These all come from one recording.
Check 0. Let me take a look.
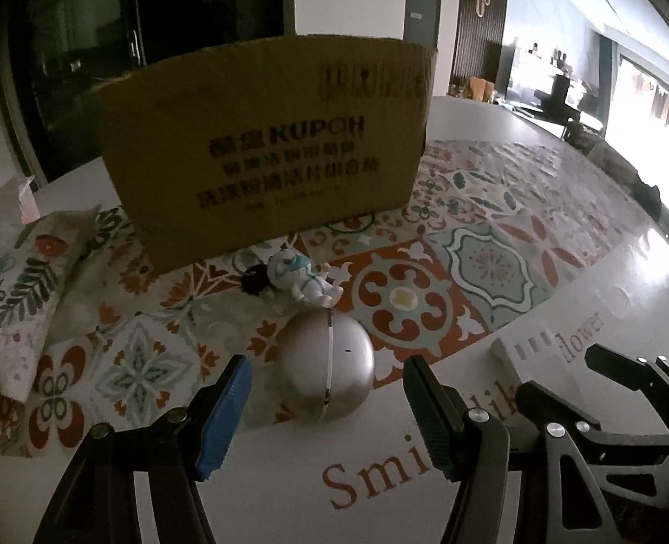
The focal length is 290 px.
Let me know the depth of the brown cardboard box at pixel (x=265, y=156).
Maybe 0.168 m.
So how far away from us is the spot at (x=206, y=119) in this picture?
Looks like 0.133 m.
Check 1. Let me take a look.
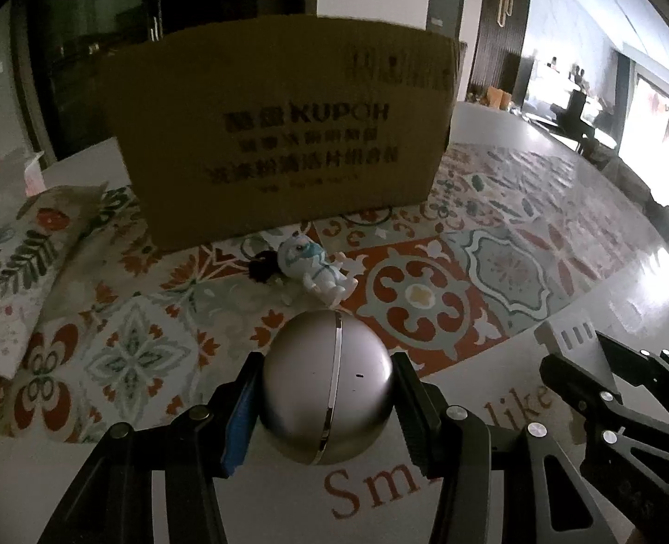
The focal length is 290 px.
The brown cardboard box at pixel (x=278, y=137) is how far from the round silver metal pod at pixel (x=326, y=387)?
Somewhere around 0.140 m.
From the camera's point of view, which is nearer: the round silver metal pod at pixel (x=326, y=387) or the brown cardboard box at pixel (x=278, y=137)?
Going with the round silver metal pod.
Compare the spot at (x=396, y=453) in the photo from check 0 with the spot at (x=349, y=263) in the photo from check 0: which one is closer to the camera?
It looks like the spot at (x=396, y=453) in the photo from check 0 is nearer.
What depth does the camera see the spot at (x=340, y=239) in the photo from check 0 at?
Close to 0.228 m.
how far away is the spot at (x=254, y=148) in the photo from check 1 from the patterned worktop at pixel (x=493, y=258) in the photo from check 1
Around 0.195 m, point to point.
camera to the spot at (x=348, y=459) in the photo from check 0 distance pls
Close to 0.122 m.
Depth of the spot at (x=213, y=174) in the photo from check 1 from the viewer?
About 0.158 m.
